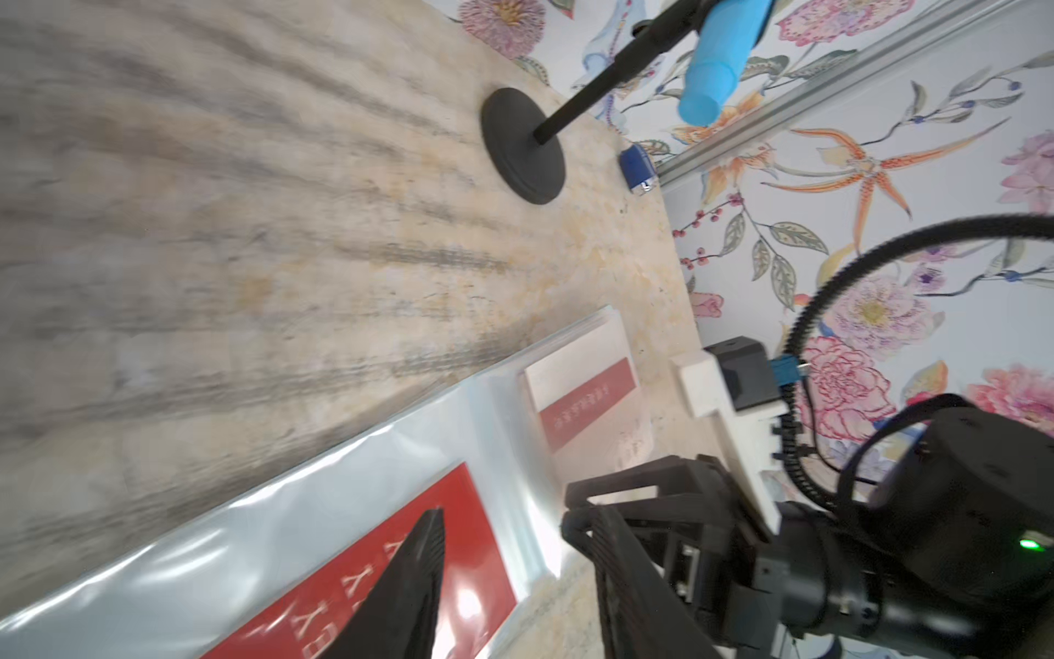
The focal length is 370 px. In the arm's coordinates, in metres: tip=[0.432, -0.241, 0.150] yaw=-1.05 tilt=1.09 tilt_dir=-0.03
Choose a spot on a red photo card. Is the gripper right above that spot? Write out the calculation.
Red photo card: at (298, 625)
Going straight down, the gripper lands at: (328, 508)
Offset right in the picture ≈ -0.004 m
Offset up in the picture ≈ -0.044 m
Picture right, in the arm's axes = (cos(yaw), sin(yaw)) = (cos(-1.05), sin(-1.05)) = (0.498, -0.867)
Picture up, in the arm's axes = (-sin(yaw), cos(yaw)) = (0.867, 0.498)
Move = offset right × picture right + offset up × picture up = -0.004 × (0.498, -0.867) + (-0.044) × (0.867, 0.498) = (-0.040, -0.018) m
Target = tip + move = (0.432, -0.241) + (-0.040, -0.018) = (0.392, -0.259) m
Length of the move = √((-0.040)² + (-0.018)²) = 0.044 m
Lined up (within 0.02 m)? 0.044 ≥ 0.02, so no
